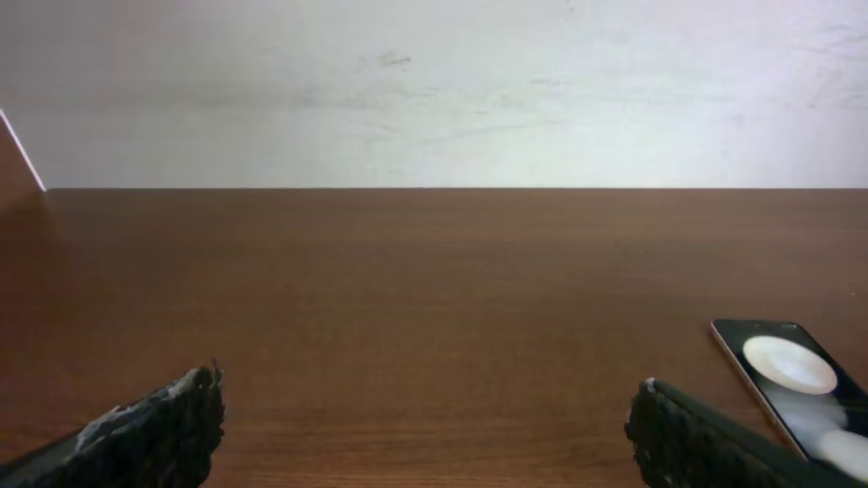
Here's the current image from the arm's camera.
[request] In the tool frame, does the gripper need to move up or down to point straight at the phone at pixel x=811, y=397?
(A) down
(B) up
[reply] (A)
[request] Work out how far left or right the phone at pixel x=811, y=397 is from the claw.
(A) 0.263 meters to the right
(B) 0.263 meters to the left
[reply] (A)
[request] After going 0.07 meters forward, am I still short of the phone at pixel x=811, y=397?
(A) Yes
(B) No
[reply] (A)
